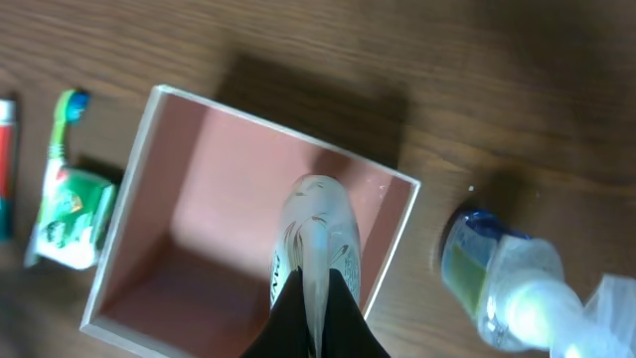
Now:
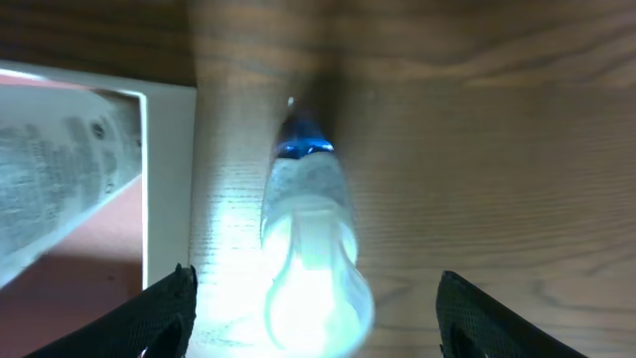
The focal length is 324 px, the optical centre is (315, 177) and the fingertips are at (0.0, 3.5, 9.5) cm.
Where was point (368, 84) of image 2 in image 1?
[536, 187]
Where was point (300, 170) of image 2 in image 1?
[529, 249]
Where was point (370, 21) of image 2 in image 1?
[551, 141]
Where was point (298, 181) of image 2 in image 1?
[526, 256]
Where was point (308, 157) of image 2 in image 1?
[534, 241]
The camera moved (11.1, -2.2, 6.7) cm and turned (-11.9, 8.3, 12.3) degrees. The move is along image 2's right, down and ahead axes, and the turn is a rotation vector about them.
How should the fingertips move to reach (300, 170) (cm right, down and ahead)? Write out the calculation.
Same point in image 1: (529, 249)
Lens distortion: small
Without the rotation = (529, 249) rotated by (11.9, -8.3, -12.3) degrees = (468, 140)
Disparity in x = 468 − 300 = 168 px
Pixels from centre = 468 − 315 = 153 px
Depth = (focal length × move right − pixels from centre × move ahead) ÷ disparity = (324 × 11.1 − 153 × 6.7) ÷ 168 = (3596.4 − 1025.1) ÷ 168 = 2571.3 ÷ 168 = 15.3 cm
Right of the camera = (x − centre x) × depth ÷ focal length = (300 − 315) × 15.3 ÷ 324 = -0.7 cm
Down from the camera = (y − centre y) × depth ÷ focal length = (170 − 177) × 15.3 ÷ 324 = -0.3 cm
From the fingertips = (right, down, depth) − fingertips = (-0.7, -0.3, 15.3) − (0.0, 3.5, 9.5) = (-0.7, -3.8, 5.8) cm
Is that point where the fingertips would close? no
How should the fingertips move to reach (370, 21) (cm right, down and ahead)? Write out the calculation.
Same point in image 1: (551, 141)
Lens distortion: small
Without the rotation = (551, 141) rotated by (11.9, -8.3, -12.3) degrees = (478, 33)
Disparity in x = 478 − 370 = 108 px
Pixels from centre = 478 − 315 = 163 px
Depth = (focal length × move right − pixels from centre × move ahead) ÷ disparity = (324 × 11.1 − 163 × 6.7) ÷ 108 = (3596.4 − 1092.1) ÷ 108 = 2504.3 ÷ 108 = 23.2 cm
Right of the camera = (x − centre x) × depth ÷ focal length = (370 − 315) × 23.2 ÷ 324 = 3.9 cm
Down from the camera = (y − centre y) × depth ÷ focal length = (21 − 177) × 23.2 ÷ 324 = -11.2 cm
From the fingertips = (right, down, depth) − fingertips = (3.9, -11.2, 23.2) − (0.0, 3.5, 9.5) = (3.9, -14.7, 13.7) cm
Is that point where the fingertips would close? no
